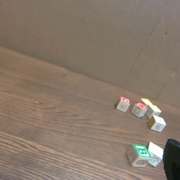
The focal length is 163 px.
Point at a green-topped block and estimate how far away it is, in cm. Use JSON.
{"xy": [140, 153], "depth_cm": 31.1}
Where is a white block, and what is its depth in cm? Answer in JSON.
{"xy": [155, 153], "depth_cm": 32.5}
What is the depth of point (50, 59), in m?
0.62
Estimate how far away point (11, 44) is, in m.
0.62
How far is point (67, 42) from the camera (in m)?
0.59
